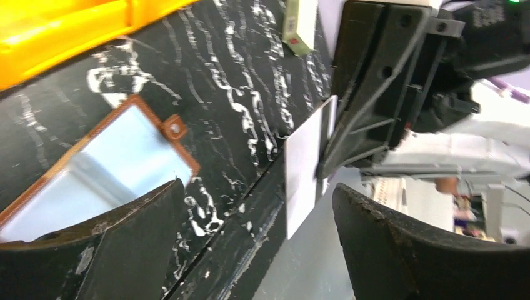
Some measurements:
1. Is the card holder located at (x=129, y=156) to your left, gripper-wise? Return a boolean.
True
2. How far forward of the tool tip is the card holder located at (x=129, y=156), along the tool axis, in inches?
About 2.6in.
